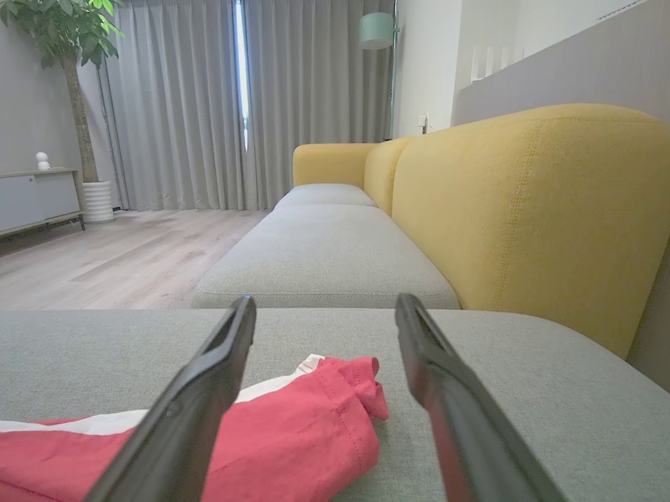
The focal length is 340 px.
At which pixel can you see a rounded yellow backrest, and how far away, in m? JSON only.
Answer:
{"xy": [537, 209], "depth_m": 0.587}

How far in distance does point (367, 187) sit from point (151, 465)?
2.526 m

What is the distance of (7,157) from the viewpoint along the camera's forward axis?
240.1 centimetres

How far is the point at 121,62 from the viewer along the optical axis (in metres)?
3.400

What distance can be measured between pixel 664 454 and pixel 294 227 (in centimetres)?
95.7

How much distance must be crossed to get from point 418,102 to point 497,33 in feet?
2.767

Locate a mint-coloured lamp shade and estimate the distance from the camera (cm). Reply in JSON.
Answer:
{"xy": [377, 31], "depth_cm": 293.1}

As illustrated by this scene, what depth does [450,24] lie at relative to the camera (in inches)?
71.88

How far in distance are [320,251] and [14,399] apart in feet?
2.021

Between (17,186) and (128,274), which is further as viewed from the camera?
(17,186)

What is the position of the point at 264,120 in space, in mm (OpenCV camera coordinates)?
(-721, -1314, 3576)

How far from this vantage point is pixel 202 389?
72 mm

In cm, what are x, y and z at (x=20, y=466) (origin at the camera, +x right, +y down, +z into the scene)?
(-18.5, 12.6, 17.8)

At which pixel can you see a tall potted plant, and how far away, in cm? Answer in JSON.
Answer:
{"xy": [68, 42], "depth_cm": 271.1}

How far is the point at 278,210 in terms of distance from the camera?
1509 mm

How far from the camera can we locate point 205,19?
10.984 feet

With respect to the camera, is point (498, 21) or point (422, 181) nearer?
point (422, 181)

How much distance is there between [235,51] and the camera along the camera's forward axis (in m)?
3.420

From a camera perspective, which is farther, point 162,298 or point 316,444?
point 162,298

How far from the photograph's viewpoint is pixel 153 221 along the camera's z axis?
3.083 meters
